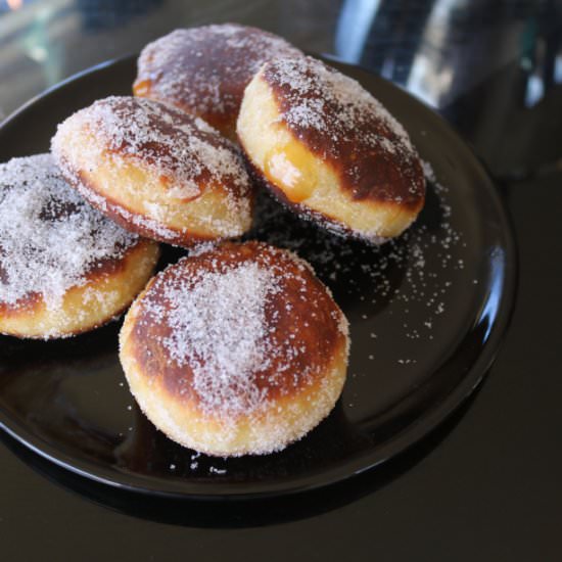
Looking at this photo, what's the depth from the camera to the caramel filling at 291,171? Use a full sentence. The z-distance from the camera to the caramel filling at 291,171 is 37.9 cm.
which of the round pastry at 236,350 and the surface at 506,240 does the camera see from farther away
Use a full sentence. Of the round pastry at 236,350 and the surface at 506,240, the more remote from the camera is the surface at 506,240.
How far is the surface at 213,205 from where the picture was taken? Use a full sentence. In this image, the depth of the surface at 213,205 is roughly 37.9 cm.
